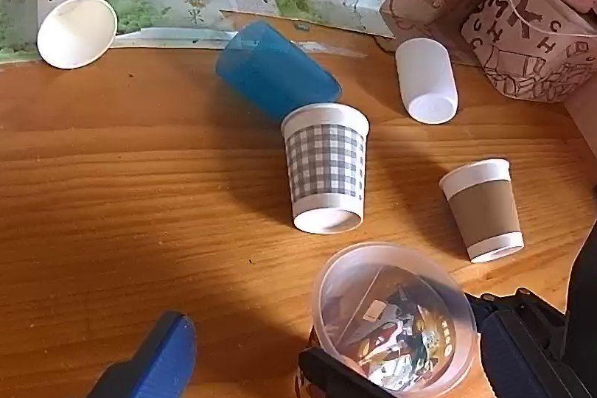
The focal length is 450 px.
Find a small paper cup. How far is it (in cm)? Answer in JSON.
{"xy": [322, 136], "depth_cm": 33.7}
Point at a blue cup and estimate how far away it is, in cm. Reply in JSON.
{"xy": [268, 70], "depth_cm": 36.7}
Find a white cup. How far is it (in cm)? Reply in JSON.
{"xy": [76, 23], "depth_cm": 31.2}
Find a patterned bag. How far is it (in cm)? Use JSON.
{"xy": [535, 46], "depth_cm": 54.5}
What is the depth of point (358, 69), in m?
0.50
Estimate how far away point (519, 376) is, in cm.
8.5
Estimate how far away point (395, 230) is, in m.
0.40
